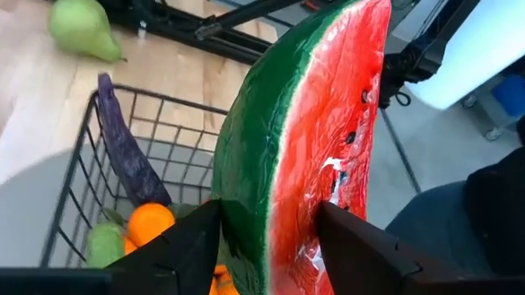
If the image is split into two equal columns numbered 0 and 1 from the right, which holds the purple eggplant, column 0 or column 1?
column 1
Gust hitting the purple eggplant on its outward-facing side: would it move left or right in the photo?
right
